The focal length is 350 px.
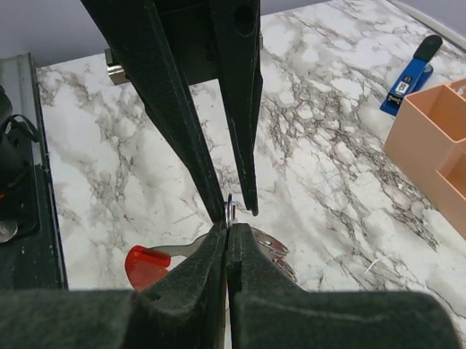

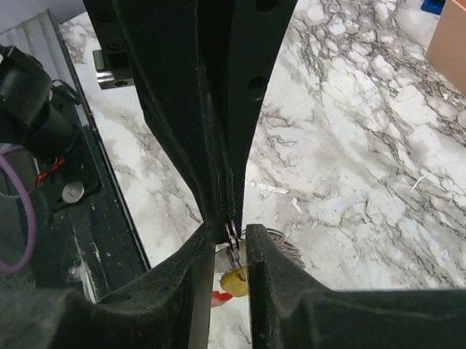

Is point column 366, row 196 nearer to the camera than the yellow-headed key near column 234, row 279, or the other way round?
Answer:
The yellow-headed key near column 234, row 279
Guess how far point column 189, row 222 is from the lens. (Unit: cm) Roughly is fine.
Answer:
41 centimeters
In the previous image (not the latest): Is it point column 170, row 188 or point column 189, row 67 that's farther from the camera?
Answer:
Point column 170, row 188
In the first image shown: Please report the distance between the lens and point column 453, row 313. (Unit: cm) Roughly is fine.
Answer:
33 centimeters
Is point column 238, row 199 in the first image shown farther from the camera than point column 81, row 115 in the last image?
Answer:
No
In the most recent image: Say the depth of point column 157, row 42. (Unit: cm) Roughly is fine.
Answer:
10 centimeters
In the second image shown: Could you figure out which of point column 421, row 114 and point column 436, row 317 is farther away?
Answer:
Point column 421, row 114
